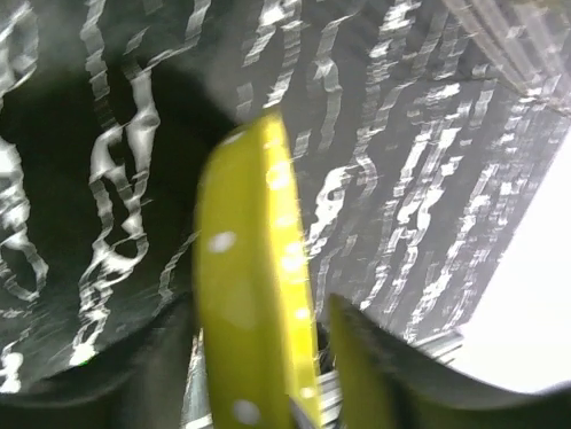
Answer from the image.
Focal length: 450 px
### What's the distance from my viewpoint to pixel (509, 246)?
Looks like 76.3 cm.

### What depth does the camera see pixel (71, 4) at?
Looks like 15.6 cm.

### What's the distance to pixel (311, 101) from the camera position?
It's roughly 26.4 cm from the lens.

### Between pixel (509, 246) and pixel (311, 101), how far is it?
Close to 63.0 cm.

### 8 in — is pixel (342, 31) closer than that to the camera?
No.

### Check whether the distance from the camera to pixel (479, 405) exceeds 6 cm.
No.

